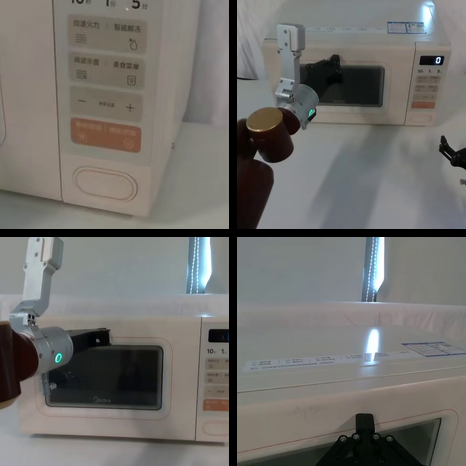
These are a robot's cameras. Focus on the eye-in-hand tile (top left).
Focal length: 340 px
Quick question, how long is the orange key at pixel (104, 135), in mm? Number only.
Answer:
57
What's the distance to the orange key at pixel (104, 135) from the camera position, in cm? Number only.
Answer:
27.2
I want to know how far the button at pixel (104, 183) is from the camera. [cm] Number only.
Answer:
29.2
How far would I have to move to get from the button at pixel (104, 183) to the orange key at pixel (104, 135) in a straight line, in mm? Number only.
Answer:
46
